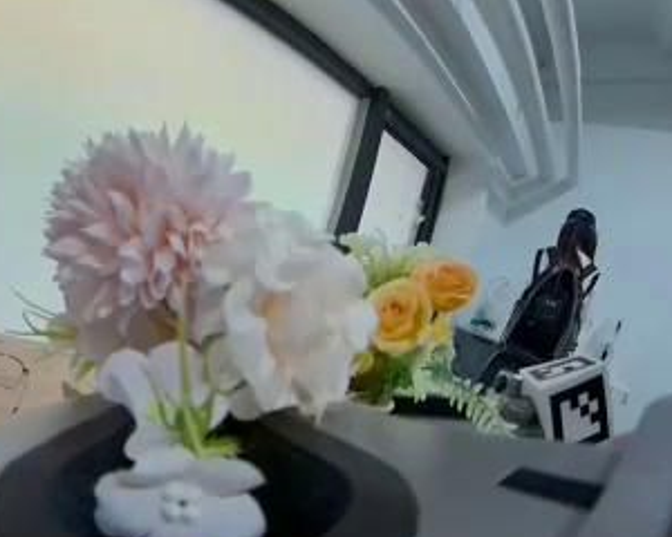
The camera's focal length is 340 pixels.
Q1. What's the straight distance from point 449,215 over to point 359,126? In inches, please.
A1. 39.2 inches

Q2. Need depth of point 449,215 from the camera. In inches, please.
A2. 88.9 inches

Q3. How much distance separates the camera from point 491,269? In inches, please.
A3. 108.5 inches

